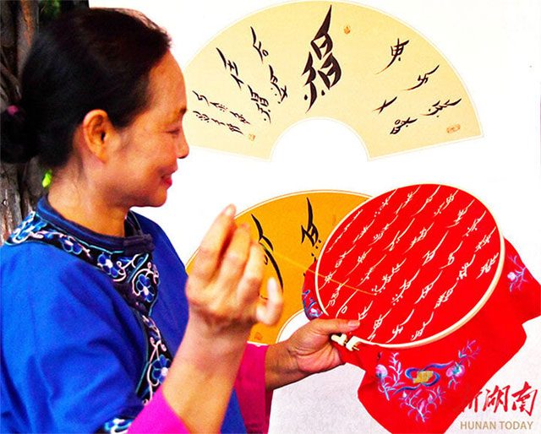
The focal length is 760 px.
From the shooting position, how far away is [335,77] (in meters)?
1.84

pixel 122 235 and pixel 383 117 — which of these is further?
pixel 383 117

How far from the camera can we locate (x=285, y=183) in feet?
6.10

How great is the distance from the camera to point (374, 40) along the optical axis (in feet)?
5.97

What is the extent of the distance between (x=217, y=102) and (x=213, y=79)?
0.06 m

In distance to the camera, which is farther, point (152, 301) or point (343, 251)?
point (343, 251)

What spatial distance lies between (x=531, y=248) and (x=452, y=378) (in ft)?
2.41

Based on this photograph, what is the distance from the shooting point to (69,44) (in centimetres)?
96

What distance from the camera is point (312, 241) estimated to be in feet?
6.08

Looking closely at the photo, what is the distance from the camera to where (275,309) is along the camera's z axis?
2.43 ft

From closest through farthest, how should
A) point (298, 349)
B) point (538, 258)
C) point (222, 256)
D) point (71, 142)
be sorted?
point (222, 256) < point (71, 142) < point (298, 349) < point (538, 258)

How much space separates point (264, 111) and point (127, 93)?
2.96 feet

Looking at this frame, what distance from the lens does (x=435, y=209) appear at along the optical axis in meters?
1.30

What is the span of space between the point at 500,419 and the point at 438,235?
76 centimetres

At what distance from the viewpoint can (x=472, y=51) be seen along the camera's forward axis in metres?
1.78

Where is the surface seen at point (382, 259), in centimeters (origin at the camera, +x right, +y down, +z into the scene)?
(19, 7, 129)

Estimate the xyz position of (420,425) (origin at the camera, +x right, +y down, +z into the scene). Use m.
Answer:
(0.23, 0.32, 1.18)

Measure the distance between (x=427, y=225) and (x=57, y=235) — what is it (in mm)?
632

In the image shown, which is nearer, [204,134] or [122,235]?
[122,235]

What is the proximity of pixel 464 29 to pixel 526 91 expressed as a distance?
206mm

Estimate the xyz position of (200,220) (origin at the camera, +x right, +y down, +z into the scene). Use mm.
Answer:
(-173, 9, 1879)

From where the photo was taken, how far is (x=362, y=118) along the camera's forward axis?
1.83m

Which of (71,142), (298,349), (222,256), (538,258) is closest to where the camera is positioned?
(222,256)
